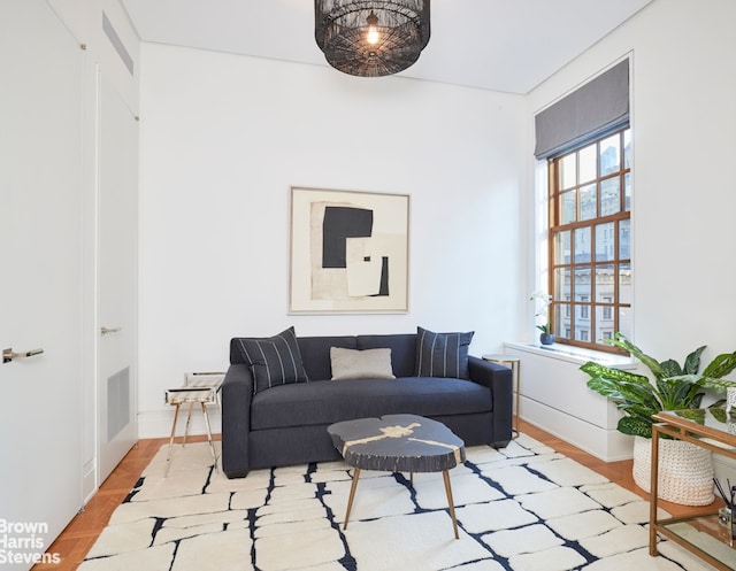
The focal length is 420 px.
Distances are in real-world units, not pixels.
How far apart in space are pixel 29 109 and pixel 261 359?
197 centimetres

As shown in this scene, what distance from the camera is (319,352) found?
355 cm

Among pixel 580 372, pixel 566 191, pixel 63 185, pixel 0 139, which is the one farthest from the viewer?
pixel 566 191

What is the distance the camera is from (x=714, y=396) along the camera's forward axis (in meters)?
2.59

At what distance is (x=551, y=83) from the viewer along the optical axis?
404 cm

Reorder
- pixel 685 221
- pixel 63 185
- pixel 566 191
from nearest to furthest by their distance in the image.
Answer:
pixel 63 185 → pixel 685 221 → pixel 566 191

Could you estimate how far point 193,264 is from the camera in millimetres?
3564

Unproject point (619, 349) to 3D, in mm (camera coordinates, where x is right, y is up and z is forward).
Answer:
(2016, -517, 3408)

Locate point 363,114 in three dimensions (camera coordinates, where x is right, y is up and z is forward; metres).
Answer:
(-0.04, 1.59, 3.94)

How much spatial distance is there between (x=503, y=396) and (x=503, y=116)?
283cm

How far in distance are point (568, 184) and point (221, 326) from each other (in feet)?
11.4

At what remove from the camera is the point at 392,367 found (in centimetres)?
369

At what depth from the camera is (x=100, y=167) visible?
8.51ft

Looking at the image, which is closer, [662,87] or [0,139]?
[0,139]

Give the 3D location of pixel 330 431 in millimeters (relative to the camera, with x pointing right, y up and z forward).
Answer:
(-208, -814, 2367)

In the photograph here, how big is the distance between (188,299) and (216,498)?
1.68 metres

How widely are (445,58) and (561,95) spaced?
1142 millimetres

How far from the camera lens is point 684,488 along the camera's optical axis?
95.2 inches

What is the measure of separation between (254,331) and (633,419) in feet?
9.36

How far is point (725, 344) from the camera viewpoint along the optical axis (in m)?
2.51

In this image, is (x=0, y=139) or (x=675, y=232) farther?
(x=675, y=232)

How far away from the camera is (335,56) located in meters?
2.46

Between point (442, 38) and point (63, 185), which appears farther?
point (442, 38)
